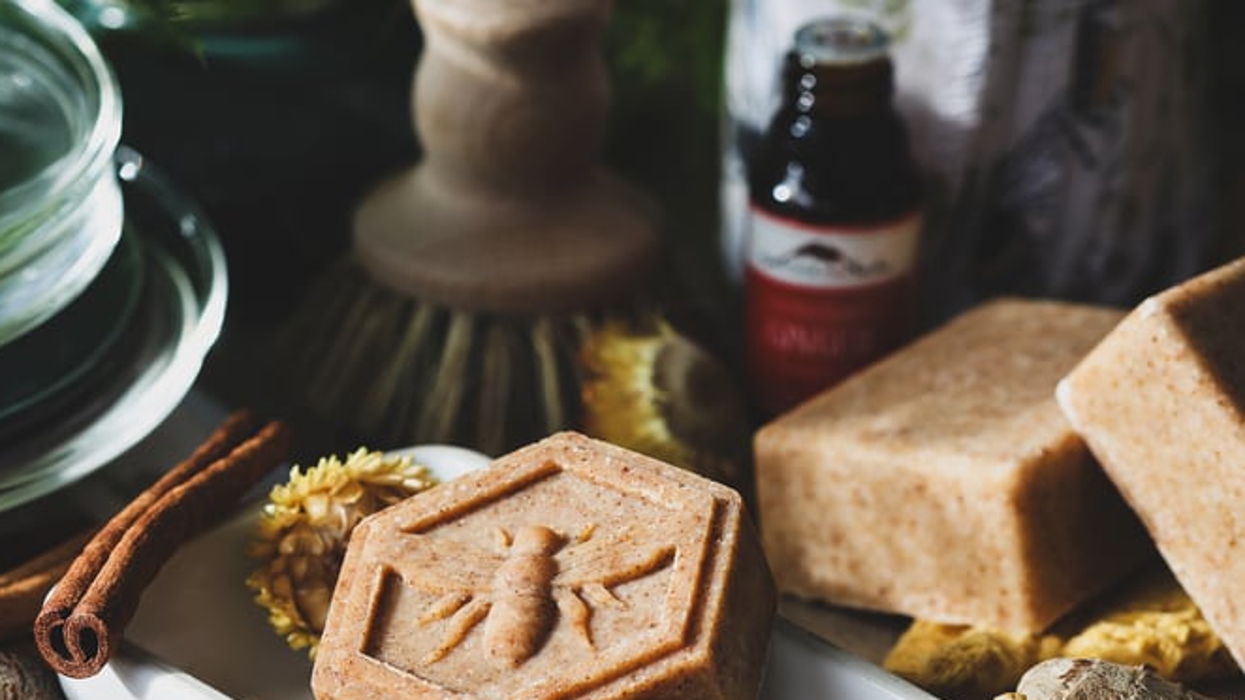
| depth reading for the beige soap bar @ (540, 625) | 497 mm |
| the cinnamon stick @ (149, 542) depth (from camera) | 530 mm |
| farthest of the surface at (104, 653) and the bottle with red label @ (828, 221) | the bottle with red label @ (828, 221) |
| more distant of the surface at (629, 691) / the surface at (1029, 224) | the surface at (1029, 224) |
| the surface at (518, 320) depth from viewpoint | 628 mm |
